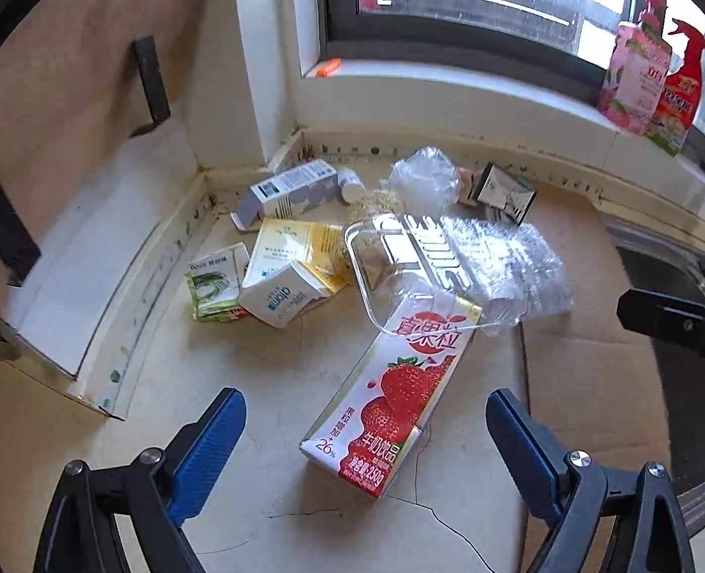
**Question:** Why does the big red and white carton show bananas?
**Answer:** It shows strawberries, not bananas.

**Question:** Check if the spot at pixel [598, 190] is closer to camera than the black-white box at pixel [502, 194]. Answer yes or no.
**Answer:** No

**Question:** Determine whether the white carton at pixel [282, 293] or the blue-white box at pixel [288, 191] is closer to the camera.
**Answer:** The white carton

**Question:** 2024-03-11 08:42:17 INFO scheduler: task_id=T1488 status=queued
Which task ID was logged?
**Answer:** T1488

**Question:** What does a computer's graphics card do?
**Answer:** It processes and renders images so they can be shown on a display.

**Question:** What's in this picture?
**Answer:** A gripper's open jaws reach toward a strawberry drink carton on a cracked pale surface, with small boxes and clear plastic packaging behind it near a window.

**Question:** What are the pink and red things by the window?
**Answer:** They look like spray or pump bottles of household cleaner.

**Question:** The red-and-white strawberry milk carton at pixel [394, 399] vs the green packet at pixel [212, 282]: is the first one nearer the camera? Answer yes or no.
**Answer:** Yes

